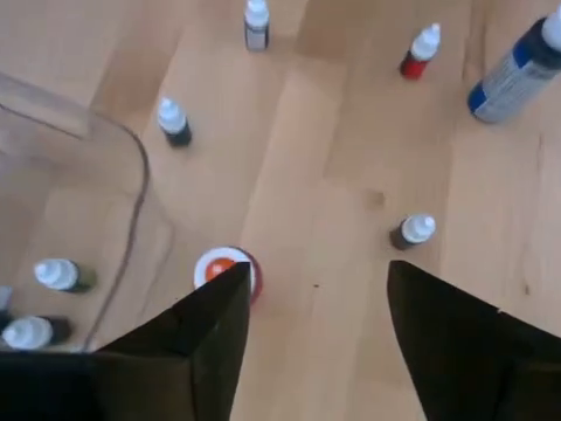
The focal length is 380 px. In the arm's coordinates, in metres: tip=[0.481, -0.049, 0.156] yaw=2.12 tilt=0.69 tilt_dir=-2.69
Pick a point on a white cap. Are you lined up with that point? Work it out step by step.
White cap: at (426, 46)
Going straight down, the gripper lands at: (272, 320)
Offset right in the image ≈ 0.120 m
Offset up in the image ≈ 0.207 m
Image right, in the arm's axes = (cos(yaw), sin(yaw)) = (cos(2.12), sin(2.12)) = (-0.522, 0.853)
Image up, in the arm's axes = (-sin(yaw), cos(yaw)) = (-0.853, -0.522)
Move = offset right × image right + offset up × image up = 0.120 × (-0.522, 0.853) + 0.207 × (-0.853, -0.522) = (-0.239, -0.006) m
New position = tip + move = (0.481, -0.049) + (-0.239, -0.006) = (0.242, -0.055) m
Length of the move = √((-0.239)² + (-0.006)²) = 0.239 m
Lined up (within 0.02 m)? 0.239 ≥ 0.02, so no
